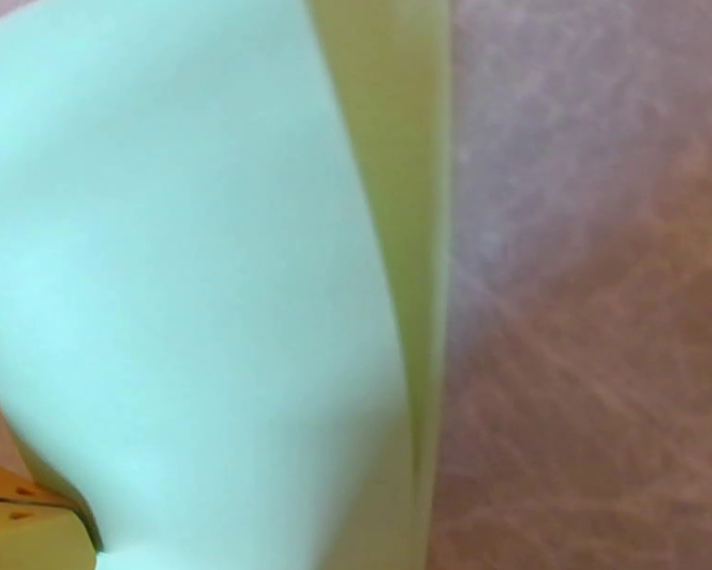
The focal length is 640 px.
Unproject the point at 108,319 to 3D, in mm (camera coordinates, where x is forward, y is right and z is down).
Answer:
(84, -35, 5)

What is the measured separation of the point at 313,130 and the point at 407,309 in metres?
0.023

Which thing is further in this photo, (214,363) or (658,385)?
(214,363)

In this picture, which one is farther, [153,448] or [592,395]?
[153,448]

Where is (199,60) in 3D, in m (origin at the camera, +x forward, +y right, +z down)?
(0.069, -0.018, -0.027)

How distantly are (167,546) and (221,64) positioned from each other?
7.3cm

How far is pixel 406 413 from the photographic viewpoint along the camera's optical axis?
2.83 inches

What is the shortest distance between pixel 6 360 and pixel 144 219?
0.048 metres

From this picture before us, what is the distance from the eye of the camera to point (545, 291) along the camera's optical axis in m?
0.063

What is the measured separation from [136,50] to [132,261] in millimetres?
28

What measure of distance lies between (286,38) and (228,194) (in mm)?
19

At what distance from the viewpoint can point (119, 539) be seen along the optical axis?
0.098 metres

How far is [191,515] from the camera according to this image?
0.087 metres

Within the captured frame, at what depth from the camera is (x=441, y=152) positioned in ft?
0.218

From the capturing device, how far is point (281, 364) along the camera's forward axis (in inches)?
2.98

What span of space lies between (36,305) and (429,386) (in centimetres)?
6.3

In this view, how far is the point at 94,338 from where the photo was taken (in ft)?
0.282

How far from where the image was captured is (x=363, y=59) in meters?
0.069

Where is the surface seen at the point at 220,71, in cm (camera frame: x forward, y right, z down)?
(6.8, -1.5, -2.5)

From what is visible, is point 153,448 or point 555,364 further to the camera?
point 153,448

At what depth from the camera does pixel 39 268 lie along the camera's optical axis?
0.089 metres
